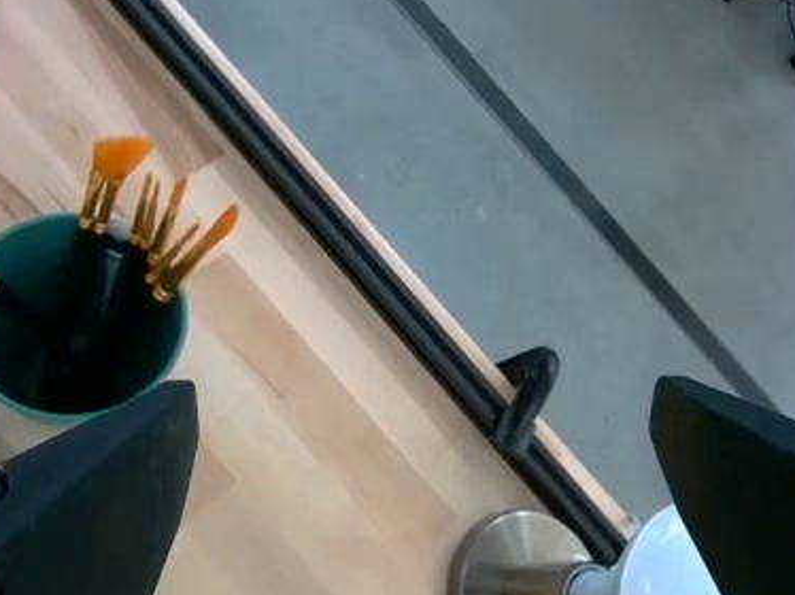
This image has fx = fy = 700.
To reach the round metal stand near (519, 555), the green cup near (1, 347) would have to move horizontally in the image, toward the right.
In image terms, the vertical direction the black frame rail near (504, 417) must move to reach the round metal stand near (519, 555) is down.
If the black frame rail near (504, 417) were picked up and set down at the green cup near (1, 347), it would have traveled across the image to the left.
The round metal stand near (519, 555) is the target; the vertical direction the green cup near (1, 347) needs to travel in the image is down.
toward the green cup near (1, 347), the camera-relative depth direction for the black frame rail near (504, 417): closer
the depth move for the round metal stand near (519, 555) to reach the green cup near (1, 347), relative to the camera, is closer
